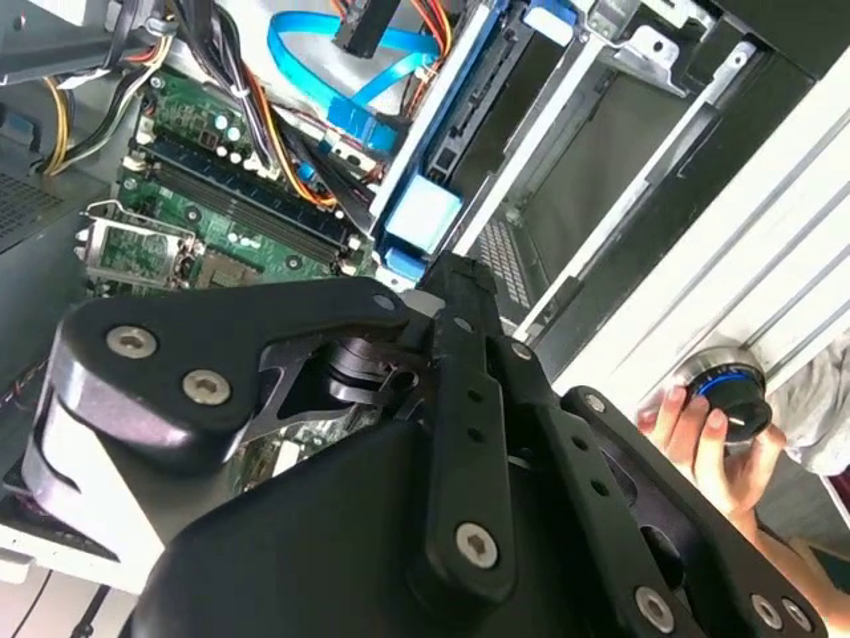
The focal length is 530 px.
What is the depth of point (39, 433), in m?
0.071
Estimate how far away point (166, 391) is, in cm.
6.6
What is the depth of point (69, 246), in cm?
33.9
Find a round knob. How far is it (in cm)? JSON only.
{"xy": [727, 394], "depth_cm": 40.8}
